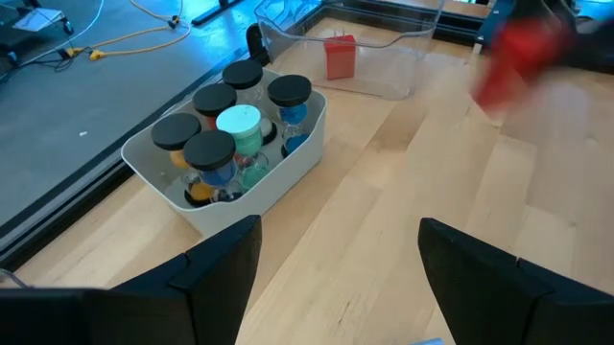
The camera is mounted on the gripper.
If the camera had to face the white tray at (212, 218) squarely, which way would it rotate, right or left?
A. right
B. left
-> B. left
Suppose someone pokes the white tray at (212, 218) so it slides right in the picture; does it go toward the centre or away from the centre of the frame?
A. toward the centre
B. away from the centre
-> A. toward the centre
